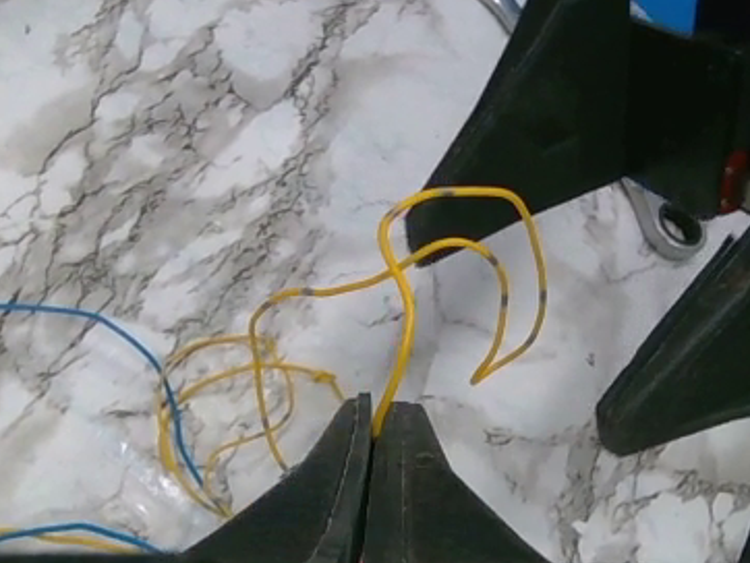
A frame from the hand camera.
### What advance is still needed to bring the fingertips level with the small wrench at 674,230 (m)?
Approximately 0.248 m.

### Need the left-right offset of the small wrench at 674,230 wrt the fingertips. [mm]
Roughly 149 mm to the right.

